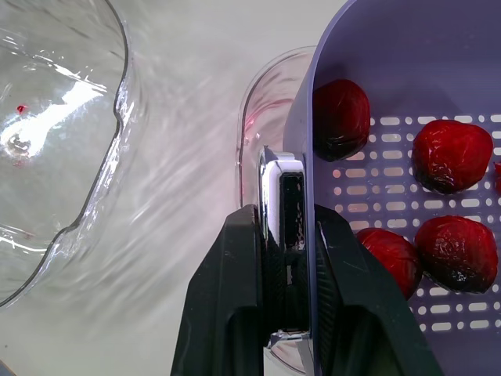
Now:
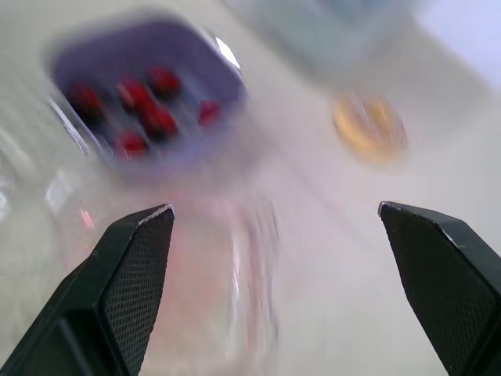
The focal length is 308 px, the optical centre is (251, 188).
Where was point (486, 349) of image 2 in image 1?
on the gripper
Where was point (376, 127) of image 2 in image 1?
out of view
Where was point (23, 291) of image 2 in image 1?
[173, 212]
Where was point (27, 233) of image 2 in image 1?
[155, 143]
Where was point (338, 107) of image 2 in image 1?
out of view
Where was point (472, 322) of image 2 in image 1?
on the gripper
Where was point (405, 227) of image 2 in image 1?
on the gripper
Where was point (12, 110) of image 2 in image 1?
out of view
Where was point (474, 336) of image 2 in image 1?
on the gripper
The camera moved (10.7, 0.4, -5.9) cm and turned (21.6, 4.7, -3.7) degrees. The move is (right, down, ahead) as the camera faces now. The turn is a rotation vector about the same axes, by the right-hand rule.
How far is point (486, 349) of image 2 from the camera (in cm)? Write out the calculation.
Same point in image 1: it moves with the camera, so can't triangulate
Depth ≈ 5.9 cm
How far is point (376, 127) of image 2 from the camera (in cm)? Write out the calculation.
Same point in image 1: out of view, so can't triangulate
Depth ≈ 36.6 cm
